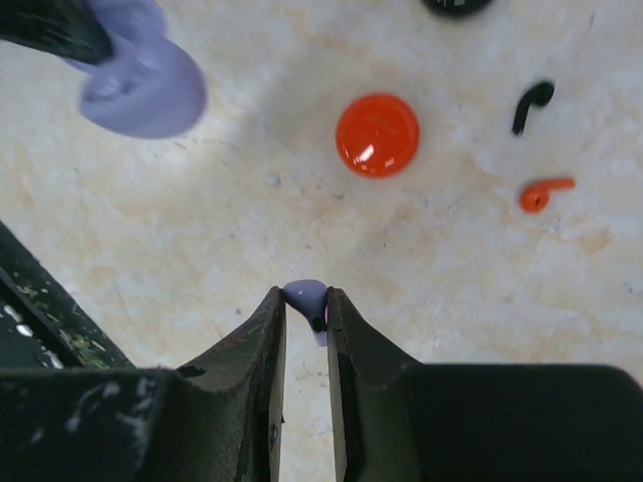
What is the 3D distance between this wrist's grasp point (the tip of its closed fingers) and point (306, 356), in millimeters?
123

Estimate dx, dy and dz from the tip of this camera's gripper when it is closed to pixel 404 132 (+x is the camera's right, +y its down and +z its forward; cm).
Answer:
(5.1, -8.4, 7.3)

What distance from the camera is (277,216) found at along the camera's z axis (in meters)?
0.26

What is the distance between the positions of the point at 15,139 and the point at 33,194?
1.62 inches

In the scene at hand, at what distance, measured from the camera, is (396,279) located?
0.813 feet

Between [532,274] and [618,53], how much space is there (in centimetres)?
13.4

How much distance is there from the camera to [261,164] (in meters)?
0.25

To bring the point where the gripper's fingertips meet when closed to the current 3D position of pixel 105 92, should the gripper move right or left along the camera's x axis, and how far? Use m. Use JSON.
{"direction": "left", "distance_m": 0.074}

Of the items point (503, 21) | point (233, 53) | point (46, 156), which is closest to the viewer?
point (503, 21)

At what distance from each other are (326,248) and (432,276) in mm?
69

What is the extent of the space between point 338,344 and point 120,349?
0.24m

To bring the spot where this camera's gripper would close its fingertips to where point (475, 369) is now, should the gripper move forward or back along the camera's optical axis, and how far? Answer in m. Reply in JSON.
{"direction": "back", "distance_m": 0.115}

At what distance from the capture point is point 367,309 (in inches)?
9.91

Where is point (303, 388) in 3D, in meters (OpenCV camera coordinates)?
(-0.012, 0.096, 0.262)

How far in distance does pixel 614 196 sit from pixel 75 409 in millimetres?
276

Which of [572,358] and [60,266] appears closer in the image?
[572,358]

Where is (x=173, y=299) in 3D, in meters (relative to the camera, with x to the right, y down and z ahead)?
(-0.102, 0.038, 0.270)

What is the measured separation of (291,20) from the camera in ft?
0.80

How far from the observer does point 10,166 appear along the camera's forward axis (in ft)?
0.92

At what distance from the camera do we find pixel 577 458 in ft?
0.10

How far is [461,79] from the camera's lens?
0.23m

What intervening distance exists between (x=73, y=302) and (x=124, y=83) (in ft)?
0.68

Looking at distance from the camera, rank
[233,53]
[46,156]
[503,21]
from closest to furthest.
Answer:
[503,21]
[233,53]
[46,156]

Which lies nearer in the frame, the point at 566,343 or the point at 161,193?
the point at 566,343

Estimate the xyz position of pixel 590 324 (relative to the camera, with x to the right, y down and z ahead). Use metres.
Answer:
(0.162, 0.048, 0.234)

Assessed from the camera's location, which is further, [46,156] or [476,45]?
[46,156]

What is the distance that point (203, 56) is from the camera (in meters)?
0.25
